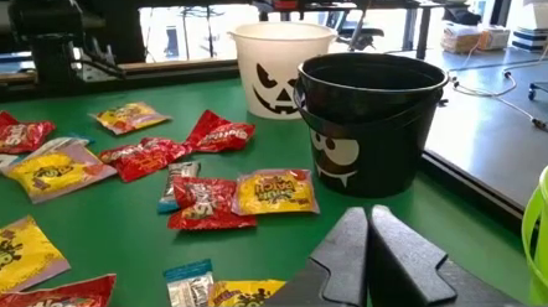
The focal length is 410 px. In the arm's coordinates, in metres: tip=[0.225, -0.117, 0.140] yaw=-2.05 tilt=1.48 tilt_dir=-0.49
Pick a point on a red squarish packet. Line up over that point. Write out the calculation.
Red squarish packet: at (218, 135)
Where the gripper would land: below the image
Error right in the image ≈ -0.142 m
Error up in the image ≈ 0.364 m
Image right, in the arm's axes = (cos(yaw), sin(yaw)) = (cos(-2.05), sin(-2.05)) = (-0.461, -0.887)
Image up, in the arm's axes = (-sin(yaw), cos(yaw)) = (0.887, -0.461)
Move = error right × image right + error up × image up = -0.142 × (-0.461, -0.887) + 0.364 × (0.887, -0.461) = (0.388, -0.042) m
Target = tip + move = (0.225, -0.117) + (0.388, -0.042) = (0.613, -0.159) m
Distance to move = √(0.388² + (-0.042)²) = 0.390 m
Lined up to begin with (within 0.02 m)? 0.390 ≥ 0.02, so no
